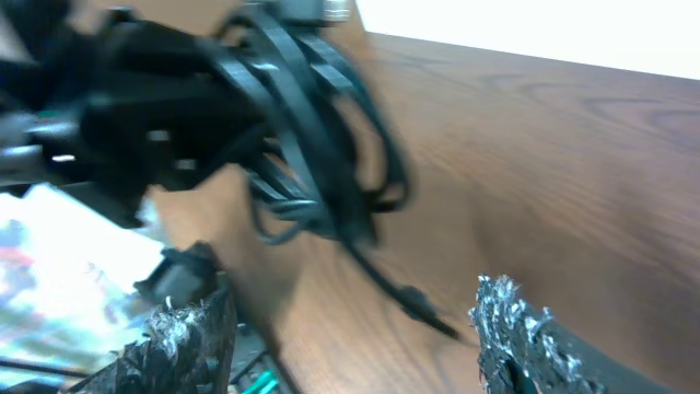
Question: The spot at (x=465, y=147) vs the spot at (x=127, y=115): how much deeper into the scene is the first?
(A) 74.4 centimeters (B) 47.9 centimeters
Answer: B

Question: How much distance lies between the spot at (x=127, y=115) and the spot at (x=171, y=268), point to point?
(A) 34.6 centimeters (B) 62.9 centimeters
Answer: A

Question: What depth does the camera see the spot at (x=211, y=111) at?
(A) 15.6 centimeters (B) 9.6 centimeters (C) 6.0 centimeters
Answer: A

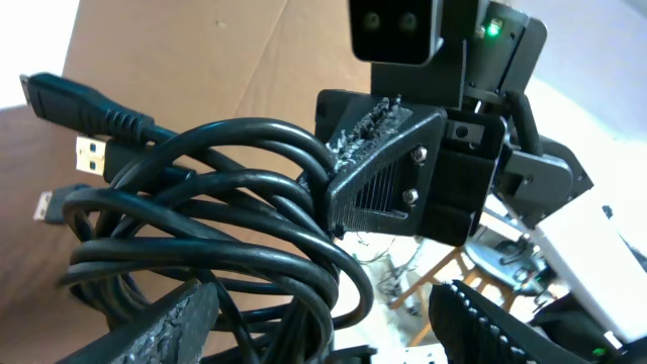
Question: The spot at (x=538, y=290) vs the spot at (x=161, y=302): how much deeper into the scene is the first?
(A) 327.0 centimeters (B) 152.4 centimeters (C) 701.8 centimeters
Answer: B

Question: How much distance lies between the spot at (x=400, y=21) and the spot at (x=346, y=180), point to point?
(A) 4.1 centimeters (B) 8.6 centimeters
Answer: B

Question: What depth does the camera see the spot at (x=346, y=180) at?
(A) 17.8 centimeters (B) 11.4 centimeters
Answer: B

